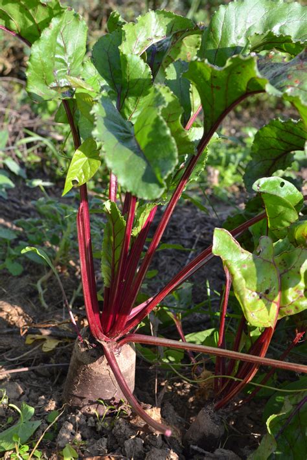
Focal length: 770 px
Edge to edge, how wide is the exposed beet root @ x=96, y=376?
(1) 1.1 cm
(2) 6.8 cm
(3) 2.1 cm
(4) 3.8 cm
2

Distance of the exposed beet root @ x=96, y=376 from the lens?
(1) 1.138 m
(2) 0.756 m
2

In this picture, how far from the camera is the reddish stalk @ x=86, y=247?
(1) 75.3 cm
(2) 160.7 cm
1

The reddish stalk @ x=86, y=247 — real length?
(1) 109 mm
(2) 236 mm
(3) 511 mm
2

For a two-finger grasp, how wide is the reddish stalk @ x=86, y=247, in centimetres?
1.1 cm

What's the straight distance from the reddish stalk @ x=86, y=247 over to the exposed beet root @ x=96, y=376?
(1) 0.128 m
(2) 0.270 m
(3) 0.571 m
1

